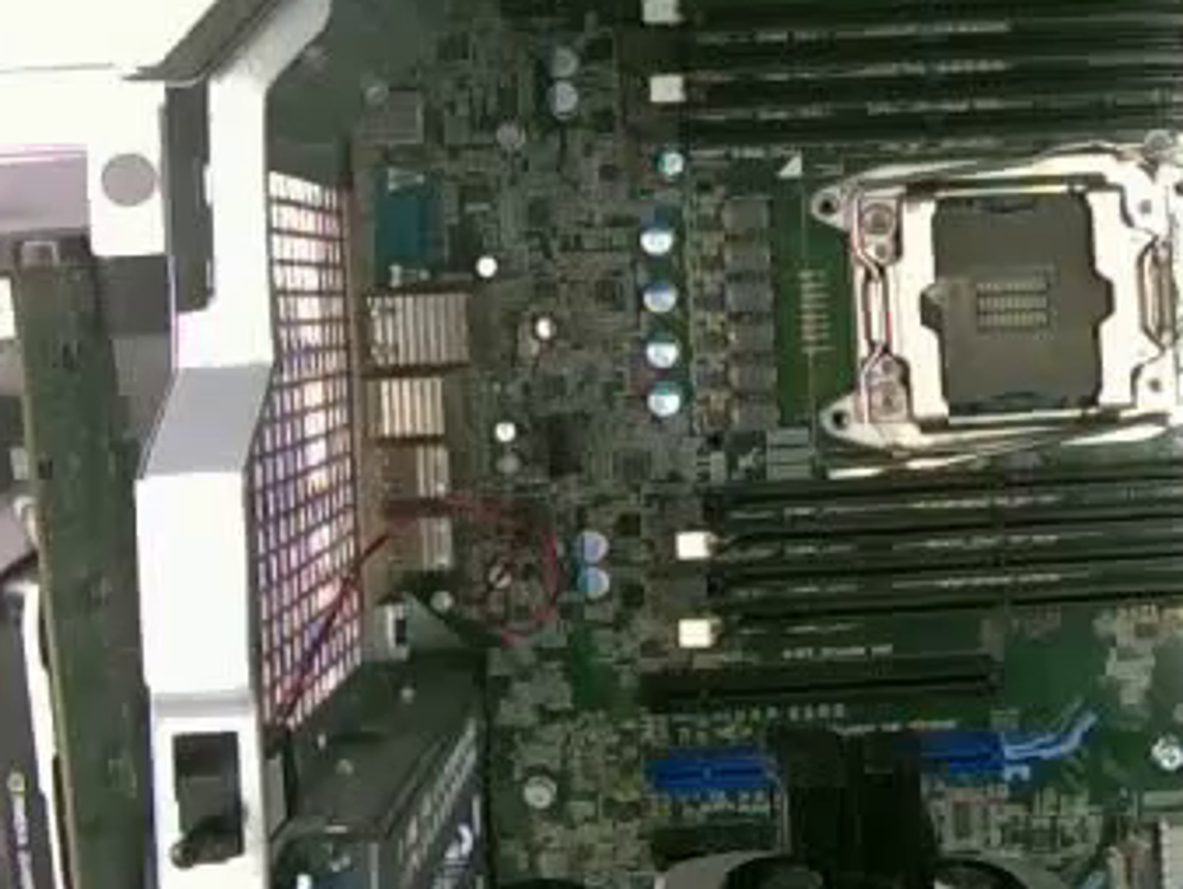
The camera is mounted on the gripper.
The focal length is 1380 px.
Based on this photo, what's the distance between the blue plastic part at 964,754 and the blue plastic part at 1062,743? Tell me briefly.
Roughly 2.5 cm.
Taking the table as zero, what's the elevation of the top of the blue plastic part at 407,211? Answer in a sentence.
Its top is 2.4 cm up.
